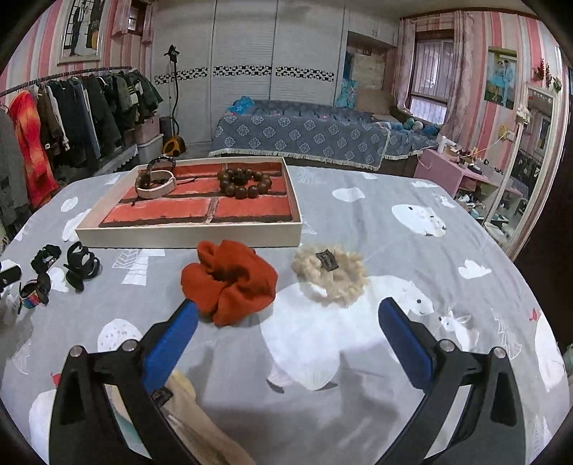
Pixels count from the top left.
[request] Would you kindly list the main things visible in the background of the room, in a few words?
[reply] Hanging clothes, bed, curtains, windows, wall pictures
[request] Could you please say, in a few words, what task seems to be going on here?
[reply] Sorting small accessories into a tray
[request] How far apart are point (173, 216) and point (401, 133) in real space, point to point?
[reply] 183.0 cm.
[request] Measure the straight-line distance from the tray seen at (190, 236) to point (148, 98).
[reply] 252.8 cm.
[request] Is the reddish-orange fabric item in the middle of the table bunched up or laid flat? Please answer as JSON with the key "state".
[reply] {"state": "bunched up"}
